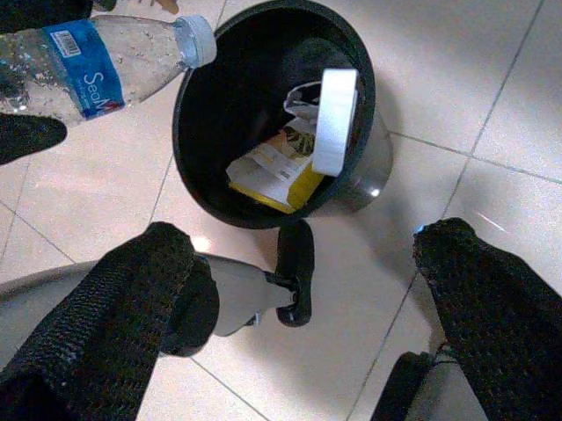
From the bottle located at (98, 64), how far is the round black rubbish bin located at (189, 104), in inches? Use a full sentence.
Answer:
The direct distance between the bottle located at (98, 64) and the round black rubbish bin located at (189, 104) works out to 10.6 in.
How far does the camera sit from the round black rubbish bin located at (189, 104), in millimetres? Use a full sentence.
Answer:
The estimated depth of the round black rubbish bin located at (189, 104) from the camera is 449 mm.
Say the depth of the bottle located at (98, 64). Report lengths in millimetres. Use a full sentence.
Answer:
Relative to the camera, the bottle located at (98, 64) sits at a depth of 187 mm.
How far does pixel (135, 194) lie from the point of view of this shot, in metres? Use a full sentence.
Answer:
The range from the camera to pixel (135, 194) is 0.810 m.
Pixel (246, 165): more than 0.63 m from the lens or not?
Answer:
No
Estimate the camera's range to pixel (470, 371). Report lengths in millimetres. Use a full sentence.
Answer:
Pixel (470, 371) lies at roughly 77 mm from the camera.
